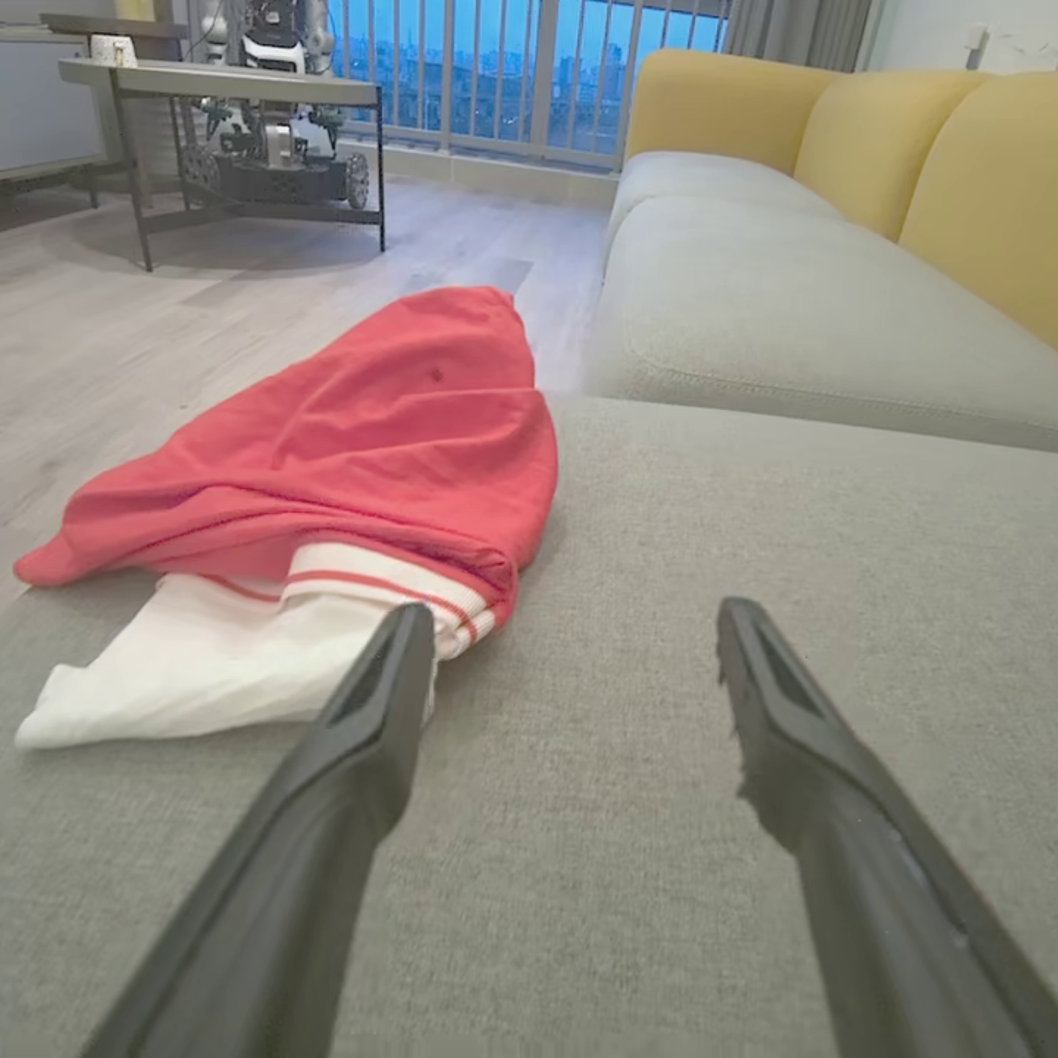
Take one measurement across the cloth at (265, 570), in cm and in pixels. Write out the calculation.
True size ≈ 22.1 cm
Opposite edges: (37, 703), (546, 409)
Size in the image = √((546 - 37)² + (703 - 409)²) = 588 px
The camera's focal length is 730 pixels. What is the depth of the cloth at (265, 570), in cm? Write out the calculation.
Distance = focal length × true size / size in the image = 730 × 22.1 / 588 = 27.4 cm
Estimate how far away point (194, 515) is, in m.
0.274
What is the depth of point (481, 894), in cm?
20.0
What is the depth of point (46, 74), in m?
1.963
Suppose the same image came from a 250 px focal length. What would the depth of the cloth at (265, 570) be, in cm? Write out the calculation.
Distance = focal length × true size / size in the image = 250 × 22.1 / 588 = 9.4 cm
